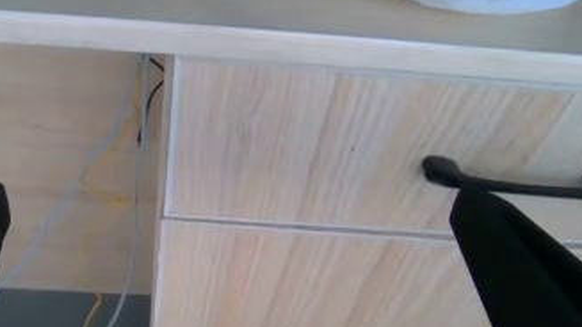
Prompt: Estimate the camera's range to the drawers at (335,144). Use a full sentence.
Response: The camera sees the drawers at (335,144) at a depth of 0.394 m.

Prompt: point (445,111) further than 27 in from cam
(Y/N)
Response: N.

